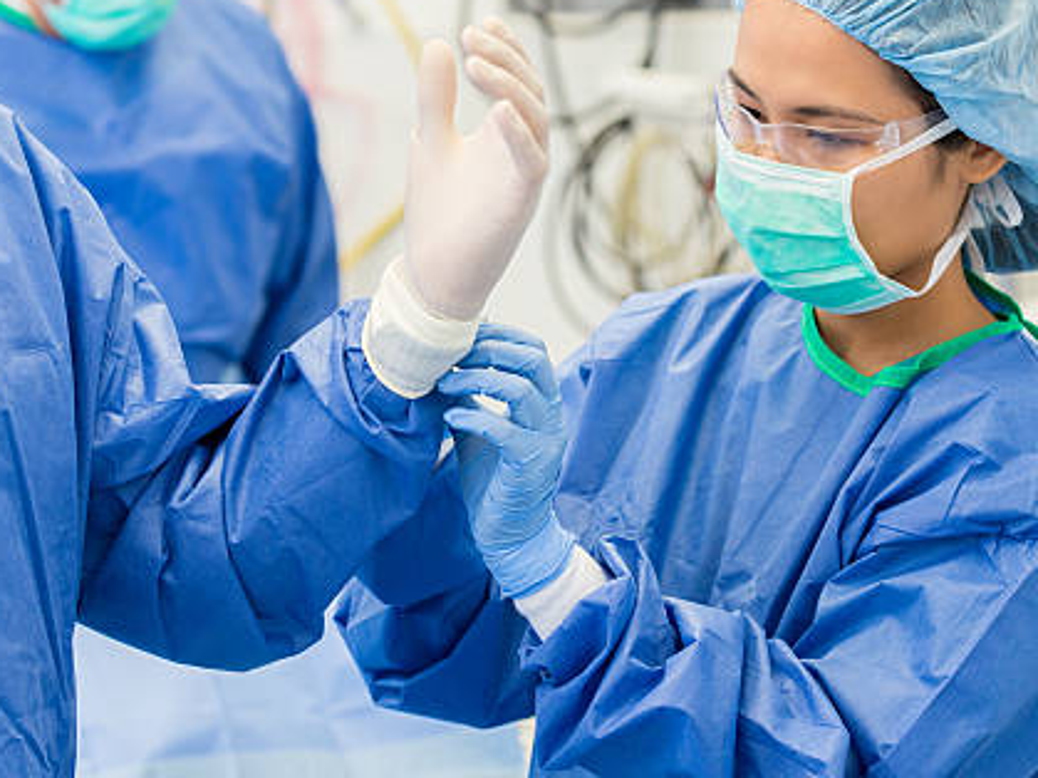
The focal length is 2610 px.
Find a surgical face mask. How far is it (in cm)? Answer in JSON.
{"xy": [816, 226], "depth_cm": 149.3}
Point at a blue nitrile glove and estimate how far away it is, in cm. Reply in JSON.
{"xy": [511, 457], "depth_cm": 140.9}
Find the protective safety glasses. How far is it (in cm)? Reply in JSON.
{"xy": [811, 137], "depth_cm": 149.5}
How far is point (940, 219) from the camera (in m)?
1.526
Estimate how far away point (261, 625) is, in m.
1.479
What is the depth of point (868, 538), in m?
1.463
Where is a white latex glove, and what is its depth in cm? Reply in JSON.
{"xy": [459, 209], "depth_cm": 137.8}
